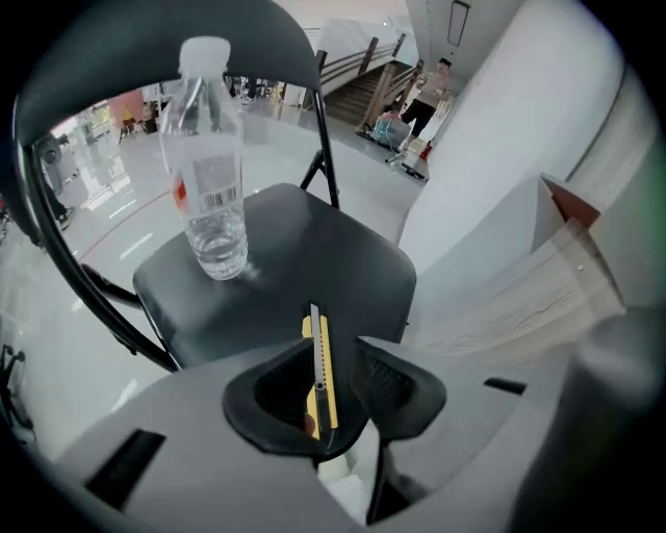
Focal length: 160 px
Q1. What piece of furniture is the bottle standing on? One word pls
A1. Chair

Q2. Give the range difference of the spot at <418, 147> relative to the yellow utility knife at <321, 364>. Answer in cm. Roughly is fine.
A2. 247 centimetres

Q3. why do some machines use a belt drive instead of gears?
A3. Belts run quieter, need no lubrication and can span longer distances between shafts.

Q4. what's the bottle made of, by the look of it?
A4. Clear plastic

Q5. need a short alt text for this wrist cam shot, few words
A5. Gripper holding a cutter by a folding chair

